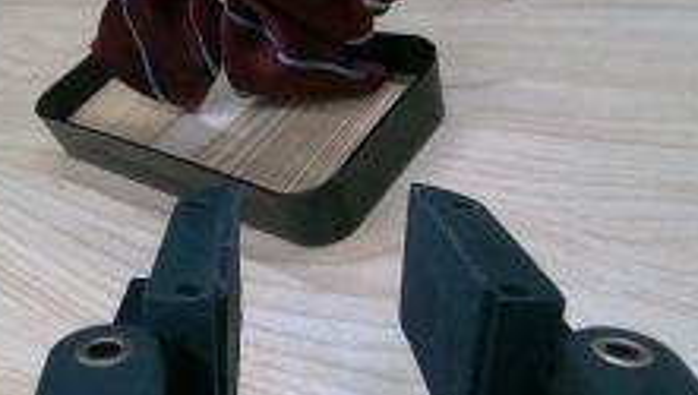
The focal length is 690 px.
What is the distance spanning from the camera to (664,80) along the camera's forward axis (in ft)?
0.925

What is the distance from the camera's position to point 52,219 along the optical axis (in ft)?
1.064

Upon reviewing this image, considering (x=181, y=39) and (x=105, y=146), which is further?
(x=105, y=146)

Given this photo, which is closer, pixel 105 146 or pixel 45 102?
pixel 105 146

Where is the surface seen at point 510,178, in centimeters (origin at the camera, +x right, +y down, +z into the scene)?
(5.9, -0.7, 26.6)

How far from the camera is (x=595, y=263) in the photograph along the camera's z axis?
0.756 ft

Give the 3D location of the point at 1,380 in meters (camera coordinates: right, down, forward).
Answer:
(-0.139, 0.073, 0.258)

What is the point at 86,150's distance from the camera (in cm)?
33.5

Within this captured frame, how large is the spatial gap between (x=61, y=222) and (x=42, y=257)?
21 millimetres

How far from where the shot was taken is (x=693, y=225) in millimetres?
232

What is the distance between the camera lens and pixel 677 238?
0.754ft

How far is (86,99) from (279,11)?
0.536 feet

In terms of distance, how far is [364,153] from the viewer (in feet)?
0.837

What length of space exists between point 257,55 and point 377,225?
0.087 metres

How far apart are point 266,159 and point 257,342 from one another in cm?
8.8

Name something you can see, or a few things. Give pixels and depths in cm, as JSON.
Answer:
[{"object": "black tray", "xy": [317, 210], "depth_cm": 24.9}]

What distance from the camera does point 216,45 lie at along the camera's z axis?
11.53 inches

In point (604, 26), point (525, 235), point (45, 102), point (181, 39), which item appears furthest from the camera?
point (45, 102)
